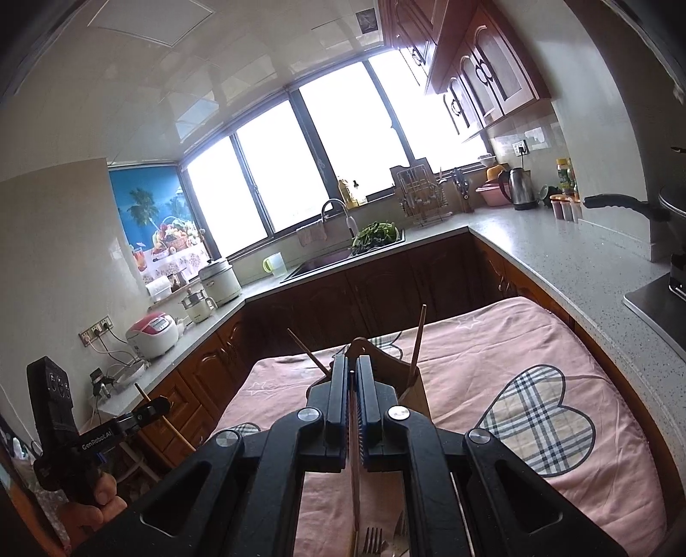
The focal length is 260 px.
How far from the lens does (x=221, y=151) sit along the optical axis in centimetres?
200.3

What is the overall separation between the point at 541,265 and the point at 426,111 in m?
1.718

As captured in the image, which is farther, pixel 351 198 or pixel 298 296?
pixel 351 198

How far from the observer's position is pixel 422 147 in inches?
68.46

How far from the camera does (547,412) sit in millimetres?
265

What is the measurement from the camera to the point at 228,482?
0.051 meters

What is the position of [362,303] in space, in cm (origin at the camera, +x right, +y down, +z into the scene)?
(7.9, 5.6, 149.2)

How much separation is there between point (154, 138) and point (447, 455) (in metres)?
2.415

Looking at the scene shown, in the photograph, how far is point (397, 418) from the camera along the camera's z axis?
7.6 cm

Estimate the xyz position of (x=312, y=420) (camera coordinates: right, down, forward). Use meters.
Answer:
(-0.011, 0.039, 0.075)

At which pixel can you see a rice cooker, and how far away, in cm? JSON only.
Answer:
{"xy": [152, 332], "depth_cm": 107.5}

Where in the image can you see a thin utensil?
(354, 463)

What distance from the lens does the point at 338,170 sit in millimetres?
1933

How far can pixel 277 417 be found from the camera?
0.511 metres

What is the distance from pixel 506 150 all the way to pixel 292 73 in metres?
1.690

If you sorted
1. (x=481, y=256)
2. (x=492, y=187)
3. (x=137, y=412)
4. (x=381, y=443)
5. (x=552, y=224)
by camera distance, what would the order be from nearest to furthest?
(x=381, y=443) < (x=137, y=412) < (x=552, y=224) < (x=481, y=256) < (x=492, y=187)

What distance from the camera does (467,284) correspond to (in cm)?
131.5

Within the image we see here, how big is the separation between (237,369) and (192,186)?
6.340 ft

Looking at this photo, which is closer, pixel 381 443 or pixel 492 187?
pixel 381 443
